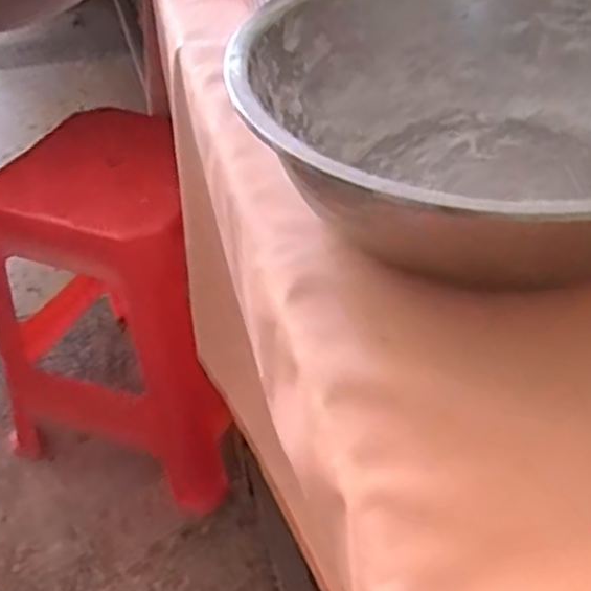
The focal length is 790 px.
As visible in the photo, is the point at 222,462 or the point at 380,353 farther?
the point at 222,462

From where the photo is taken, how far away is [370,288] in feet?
1.49

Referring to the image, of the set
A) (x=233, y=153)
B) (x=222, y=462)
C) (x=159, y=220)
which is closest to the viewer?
(x=233, y=153)

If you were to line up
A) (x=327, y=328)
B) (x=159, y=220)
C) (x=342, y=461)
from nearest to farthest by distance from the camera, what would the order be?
(x=342, y=461) → (x=327, y=328) → (x=159, y=220)

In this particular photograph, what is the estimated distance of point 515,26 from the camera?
629mm

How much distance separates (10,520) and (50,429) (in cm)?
14.4

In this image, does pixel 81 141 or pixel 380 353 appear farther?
pixel 81 141

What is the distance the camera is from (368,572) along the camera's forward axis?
350mm

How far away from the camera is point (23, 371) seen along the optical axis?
4.018 feet

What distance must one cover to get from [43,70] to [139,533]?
60.12 inches

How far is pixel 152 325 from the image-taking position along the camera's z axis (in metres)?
1.08

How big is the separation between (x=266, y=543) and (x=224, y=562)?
0.07 meters

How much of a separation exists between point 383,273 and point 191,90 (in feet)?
1.11

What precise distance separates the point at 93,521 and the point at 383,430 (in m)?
0.91

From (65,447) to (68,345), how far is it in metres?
0.27

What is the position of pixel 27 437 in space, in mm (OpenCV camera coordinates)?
(-416, 222, 1252)

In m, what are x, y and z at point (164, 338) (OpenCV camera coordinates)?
(-0.179, 0.059, 1.098)

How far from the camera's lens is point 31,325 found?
1246 mm

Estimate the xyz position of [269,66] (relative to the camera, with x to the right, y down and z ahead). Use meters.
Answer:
(-0.018, -0.159, 0.552)

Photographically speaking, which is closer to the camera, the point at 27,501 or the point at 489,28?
the point at 489,28

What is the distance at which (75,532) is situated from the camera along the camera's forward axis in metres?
1.20

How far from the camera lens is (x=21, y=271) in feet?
5.10

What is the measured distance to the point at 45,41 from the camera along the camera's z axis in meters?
2.45
